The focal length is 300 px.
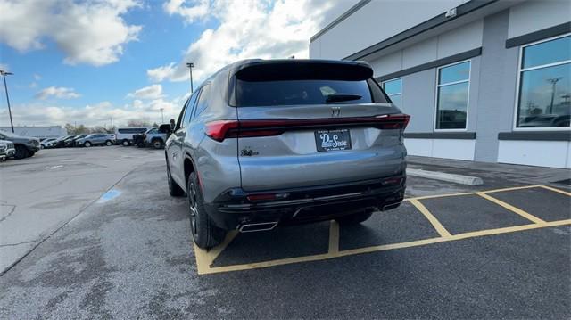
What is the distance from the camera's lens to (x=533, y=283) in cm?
250

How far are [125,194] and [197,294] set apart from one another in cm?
491

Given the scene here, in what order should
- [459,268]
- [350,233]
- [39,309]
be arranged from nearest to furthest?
[39,309] < [459,268] < [350,233]

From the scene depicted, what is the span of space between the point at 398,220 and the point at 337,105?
2.33 m

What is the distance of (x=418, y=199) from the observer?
5.18 meters

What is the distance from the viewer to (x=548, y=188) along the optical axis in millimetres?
5535

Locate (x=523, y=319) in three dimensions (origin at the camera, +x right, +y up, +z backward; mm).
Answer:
(1647, -1106, -2062)

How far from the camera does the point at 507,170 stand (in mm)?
7590

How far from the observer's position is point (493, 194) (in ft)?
17.3

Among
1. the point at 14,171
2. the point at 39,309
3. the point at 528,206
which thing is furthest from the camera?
the point at 14,171

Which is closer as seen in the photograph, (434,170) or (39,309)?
(39,309)

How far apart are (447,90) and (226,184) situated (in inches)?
421

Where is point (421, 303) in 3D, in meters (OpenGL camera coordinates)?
(1.04, -1.09, -2.27)

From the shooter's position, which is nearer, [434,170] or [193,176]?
[193,176]

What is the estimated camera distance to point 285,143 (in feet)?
7.71

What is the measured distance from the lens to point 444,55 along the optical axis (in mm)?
10391

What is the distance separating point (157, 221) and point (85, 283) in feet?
5.98

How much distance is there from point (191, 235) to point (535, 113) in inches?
362

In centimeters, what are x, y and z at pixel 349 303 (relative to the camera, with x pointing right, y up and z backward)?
(49, -111, -230)

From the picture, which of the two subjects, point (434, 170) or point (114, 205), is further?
point (434, 170)

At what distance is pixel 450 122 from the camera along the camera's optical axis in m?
10.6

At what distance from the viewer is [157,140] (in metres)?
25.3

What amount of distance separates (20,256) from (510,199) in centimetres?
691
